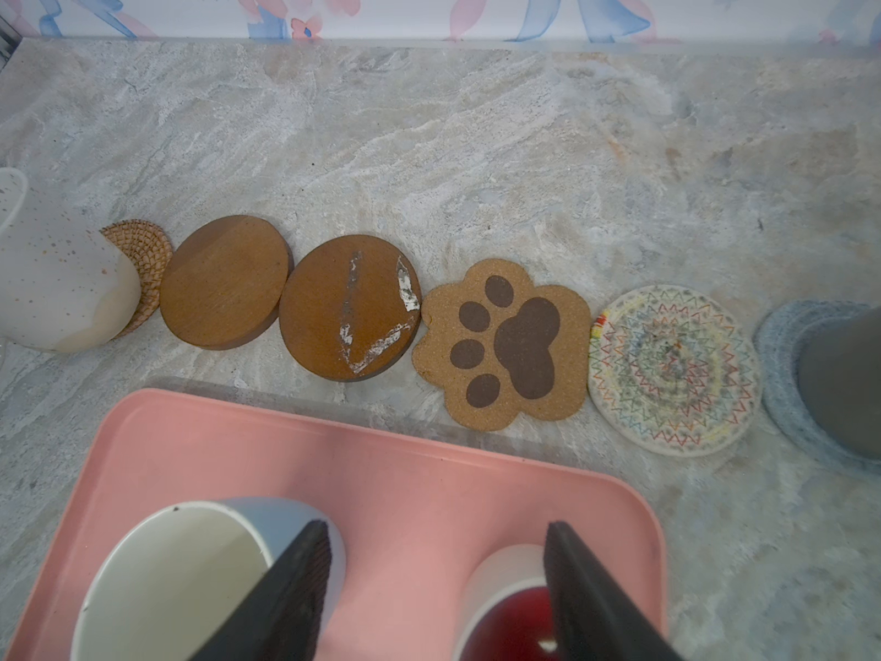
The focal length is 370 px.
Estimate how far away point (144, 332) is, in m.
0.308
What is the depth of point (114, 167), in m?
0.372
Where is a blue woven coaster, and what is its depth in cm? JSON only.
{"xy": [796, 320], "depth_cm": 24.7}
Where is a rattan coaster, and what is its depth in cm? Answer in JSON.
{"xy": [139, 237], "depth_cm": 33.6}
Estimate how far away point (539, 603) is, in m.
0.152
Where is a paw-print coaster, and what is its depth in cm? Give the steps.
Position in the image: (502, 350)
Opposite edges: (496, 429), (506, 260)
Span in pixels = √((506 - 496)² + (429 - 260)²) = 169 px
True span ≈ 11.9 cm
Distance = focal length · true span / span in pixels = 370 · 11.9 / 169 = 26.1 cm
